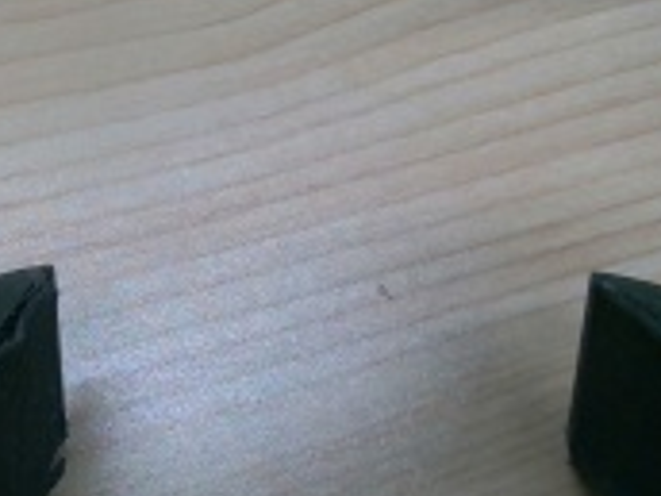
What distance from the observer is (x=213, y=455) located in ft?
0.343

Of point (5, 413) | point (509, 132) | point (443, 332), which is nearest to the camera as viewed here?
point (5, 413)

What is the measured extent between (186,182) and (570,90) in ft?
0.215

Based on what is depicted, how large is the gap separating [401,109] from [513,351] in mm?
44

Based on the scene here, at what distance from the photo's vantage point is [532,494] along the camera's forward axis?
107 millimetres

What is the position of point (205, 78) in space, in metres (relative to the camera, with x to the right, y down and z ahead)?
(-0.021, -0.028, 0.138)

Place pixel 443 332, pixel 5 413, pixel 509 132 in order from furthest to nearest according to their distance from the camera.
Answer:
pixel 509 132 → pixel 443 332 → pixel 5 413

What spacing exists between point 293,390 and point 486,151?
0.167ft

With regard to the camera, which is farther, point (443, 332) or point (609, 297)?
point (443, 332)

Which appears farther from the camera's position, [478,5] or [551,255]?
[478,5]

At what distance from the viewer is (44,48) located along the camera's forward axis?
138 millimetres

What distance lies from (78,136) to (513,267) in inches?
2.72

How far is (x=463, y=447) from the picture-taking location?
0.358 ft

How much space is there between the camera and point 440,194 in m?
0.130

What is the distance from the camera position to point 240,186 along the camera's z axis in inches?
5.00

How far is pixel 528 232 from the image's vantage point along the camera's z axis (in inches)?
5.03

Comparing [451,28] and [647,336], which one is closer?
[647,336]

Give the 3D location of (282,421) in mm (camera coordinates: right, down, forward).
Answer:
(-6, 23, 108)

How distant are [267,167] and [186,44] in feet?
0.095

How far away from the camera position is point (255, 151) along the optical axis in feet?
0.429

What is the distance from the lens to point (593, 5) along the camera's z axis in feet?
0.507

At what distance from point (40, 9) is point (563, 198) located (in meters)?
0.093

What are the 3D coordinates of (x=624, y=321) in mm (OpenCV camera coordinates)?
(27, 7, 82)
